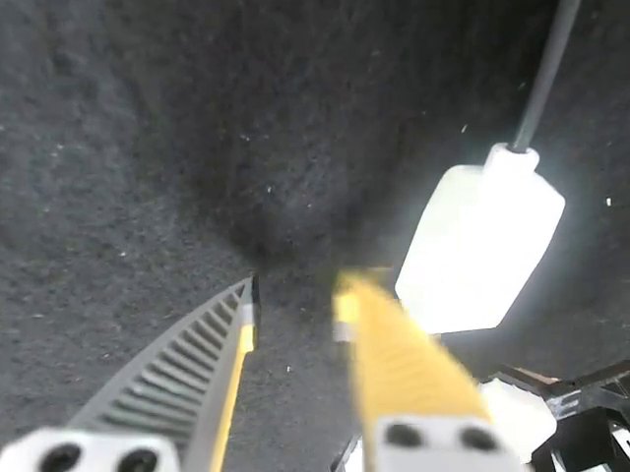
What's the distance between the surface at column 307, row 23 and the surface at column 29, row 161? 0.069 m
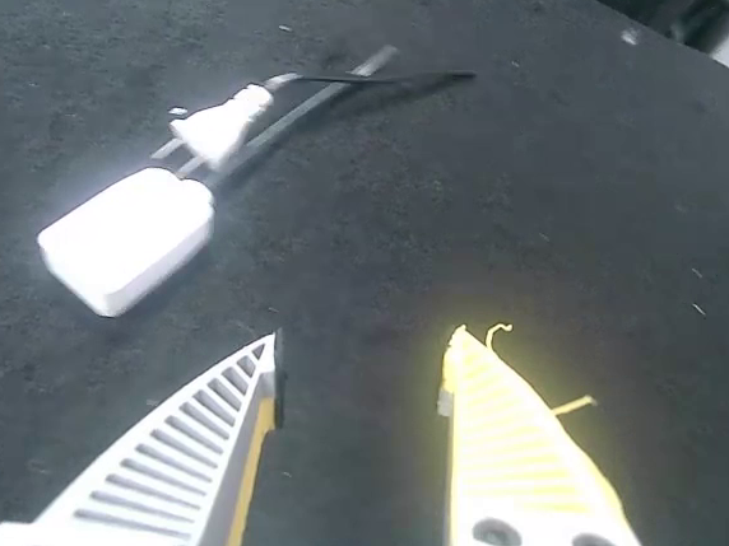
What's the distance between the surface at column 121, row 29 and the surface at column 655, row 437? 0.289 m
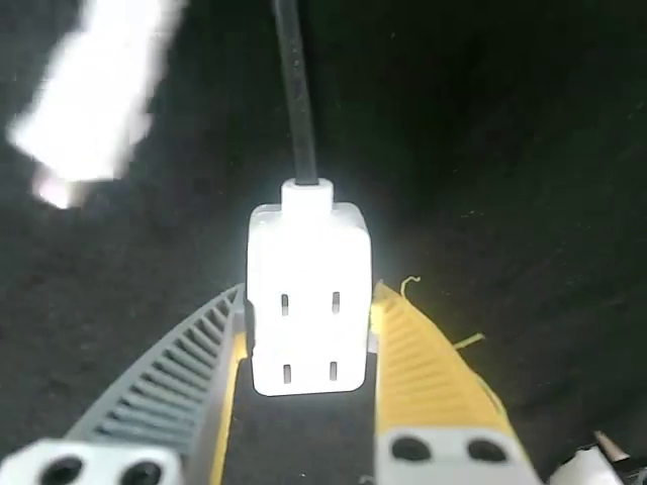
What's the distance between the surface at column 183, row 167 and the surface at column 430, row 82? 0.063 m
